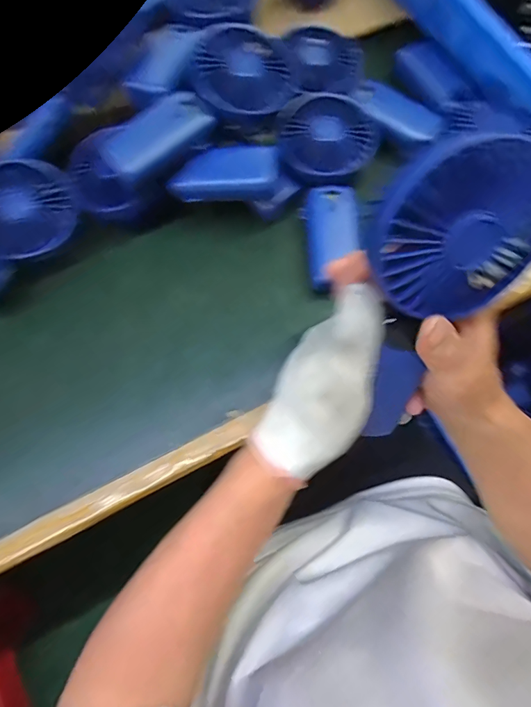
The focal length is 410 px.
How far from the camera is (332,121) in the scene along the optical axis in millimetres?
375

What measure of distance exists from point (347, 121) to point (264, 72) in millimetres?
85

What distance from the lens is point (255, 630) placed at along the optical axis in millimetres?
316

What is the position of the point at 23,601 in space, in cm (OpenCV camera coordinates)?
(-54.8, 56.2, 93.2)

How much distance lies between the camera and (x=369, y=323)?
221 mm

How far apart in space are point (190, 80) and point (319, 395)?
29.6cm

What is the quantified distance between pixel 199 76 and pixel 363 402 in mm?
307

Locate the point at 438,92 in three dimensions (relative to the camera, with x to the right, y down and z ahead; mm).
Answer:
(169, -255, 402)

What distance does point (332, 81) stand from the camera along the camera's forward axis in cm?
39.4

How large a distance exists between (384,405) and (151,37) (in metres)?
0.382

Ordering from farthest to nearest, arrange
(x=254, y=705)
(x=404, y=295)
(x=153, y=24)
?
(x=153, y=24) > (x=254, y=705) > (x=404, y=295)

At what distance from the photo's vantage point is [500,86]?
38.1cm

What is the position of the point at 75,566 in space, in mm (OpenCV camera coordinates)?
(-481, 540, 1043)

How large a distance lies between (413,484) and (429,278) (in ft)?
1.006

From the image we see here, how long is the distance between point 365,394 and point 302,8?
0.439 metres

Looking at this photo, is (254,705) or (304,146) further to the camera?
(304,146)

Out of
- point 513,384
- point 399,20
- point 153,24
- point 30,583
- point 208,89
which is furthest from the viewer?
point 30,583

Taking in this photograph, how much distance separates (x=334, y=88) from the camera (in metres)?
0.392

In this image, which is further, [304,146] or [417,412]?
[304,146]

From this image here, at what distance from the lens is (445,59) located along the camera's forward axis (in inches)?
16.25

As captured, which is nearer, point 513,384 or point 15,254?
point 15,254

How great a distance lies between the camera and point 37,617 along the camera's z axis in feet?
3.080

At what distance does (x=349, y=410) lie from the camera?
22.8 cm
